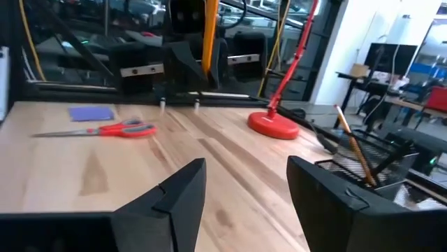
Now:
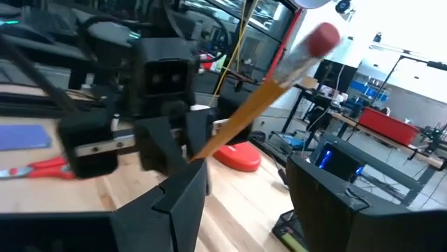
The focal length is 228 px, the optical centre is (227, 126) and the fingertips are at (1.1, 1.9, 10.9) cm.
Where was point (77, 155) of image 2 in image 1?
[123, 75]
